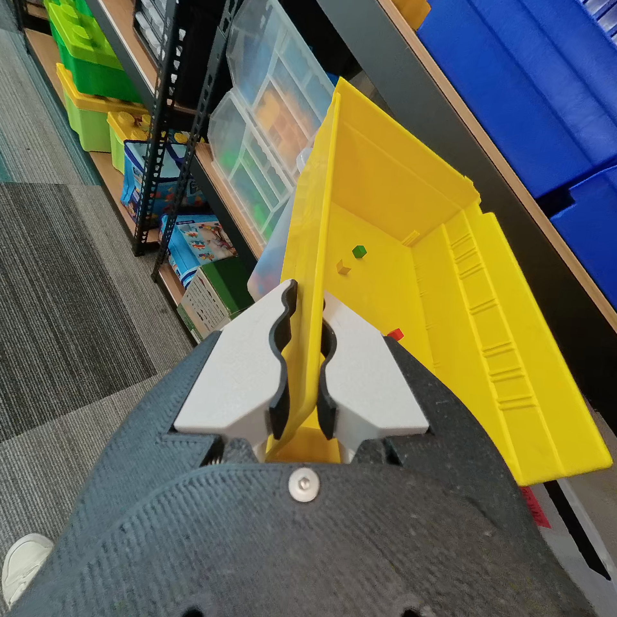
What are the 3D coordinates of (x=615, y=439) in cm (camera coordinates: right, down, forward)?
(41.4, 17.7, 34.9)

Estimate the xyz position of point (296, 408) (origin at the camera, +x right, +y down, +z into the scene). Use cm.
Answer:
(-0.5, 4.0, 10.3)

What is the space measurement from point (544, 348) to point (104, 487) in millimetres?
275

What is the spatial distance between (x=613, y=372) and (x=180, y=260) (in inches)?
45.18

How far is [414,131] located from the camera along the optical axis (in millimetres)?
345

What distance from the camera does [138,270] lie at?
1.141m

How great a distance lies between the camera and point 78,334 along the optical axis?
930 mm

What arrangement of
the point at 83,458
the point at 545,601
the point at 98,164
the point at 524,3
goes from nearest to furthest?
the point at 545,601
the point at 524,3
the point at 83,458
the point at 98,164

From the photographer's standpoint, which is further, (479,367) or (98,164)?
(98,164)

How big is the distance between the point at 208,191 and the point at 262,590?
78.6 cm

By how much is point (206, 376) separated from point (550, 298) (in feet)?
1.301

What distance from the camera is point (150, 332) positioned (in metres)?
1.065

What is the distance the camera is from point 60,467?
0.774 metres

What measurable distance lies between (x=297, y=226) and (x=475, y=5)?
1.135 ft

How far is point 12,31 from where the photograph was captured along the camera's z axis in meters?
1.267

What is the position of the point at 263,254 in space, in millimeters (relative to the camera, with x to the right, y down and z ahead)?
(-85, -102, 495)

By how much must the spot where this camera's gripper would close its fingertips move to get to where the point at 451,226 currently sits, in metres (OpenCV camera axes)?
(0.180, -0.090, 0.174)

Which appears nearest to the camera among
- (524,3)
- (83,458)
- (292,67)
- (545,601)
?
(545,601)

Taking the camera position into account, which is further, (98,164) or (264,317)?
(98,164)

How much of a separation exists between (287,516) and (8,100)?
1928mm

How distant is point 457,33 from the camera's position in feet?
1.013

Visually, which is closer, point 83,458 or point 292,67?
point 292,67

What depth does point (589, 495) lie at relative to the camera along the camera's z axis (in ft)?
1.154

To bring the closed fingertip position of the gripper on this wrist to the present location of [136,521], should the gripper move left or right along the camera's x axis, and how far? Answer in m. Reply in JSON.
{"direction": "left", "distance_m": 0.030}

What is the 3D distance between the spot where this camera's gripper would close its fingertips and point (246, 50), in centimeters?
61.7

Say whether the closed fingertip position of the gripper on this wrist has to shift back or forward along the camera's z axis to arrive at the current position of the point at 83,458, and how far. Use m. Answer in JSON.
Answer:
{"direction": "forward", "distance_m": 0.656}

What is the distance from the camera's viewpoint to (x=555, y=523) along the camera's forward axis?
373 mm
